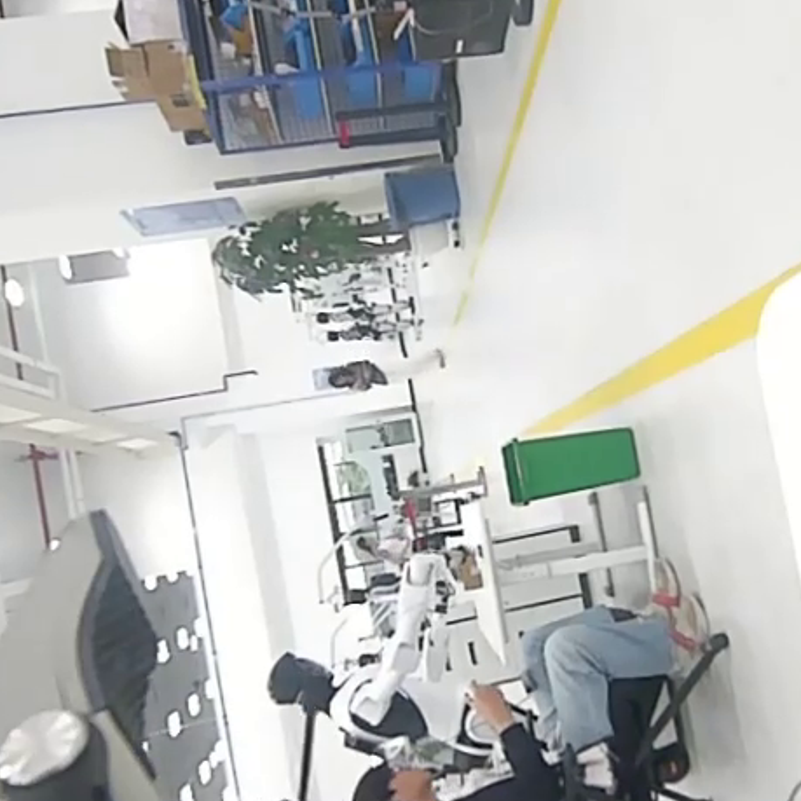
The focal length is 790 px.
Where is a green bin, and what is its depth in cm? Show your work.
Position in the image: (585, 459)
Opposite edges: (504, 474), (635, 454)
Size in the image = sqrt((635 - 504)^2 + (474 - 454)^2) = 133 px
Actual size ≈ 48.8 cm
Depth = focal length * actual size / size in the image = 790 * 48.8 / 133 = 289.9 cm
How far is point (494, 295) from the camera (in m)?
4.867
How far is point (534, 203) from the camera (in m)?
3.696
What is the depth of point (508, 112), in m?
3.883
